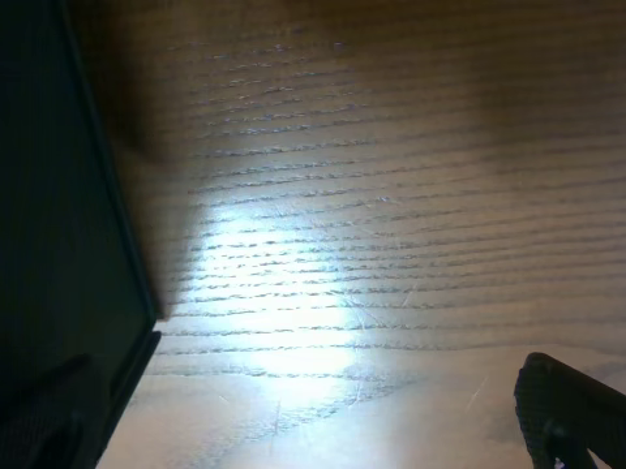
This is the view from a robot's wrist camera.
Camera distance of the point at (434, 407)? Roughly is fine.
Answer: around 176 mm
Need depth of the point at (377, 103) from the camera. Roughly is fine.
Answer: around 126 mm
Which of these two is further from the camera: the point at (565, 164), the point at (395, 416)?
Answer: the point at (395, 416)
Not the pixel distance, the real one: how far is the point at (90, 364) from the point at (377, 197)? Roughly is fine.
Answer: around 93 mm
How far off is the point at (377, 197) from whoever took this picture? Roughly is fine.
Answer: around 138 mm
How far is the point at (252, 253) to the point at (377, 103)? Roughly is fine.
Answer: around 64 mm
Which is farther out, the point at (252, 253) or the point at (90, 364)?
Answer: the point at (252, 253)
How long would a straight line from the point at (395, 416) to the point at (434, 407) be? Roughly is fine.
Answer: around 17 mm
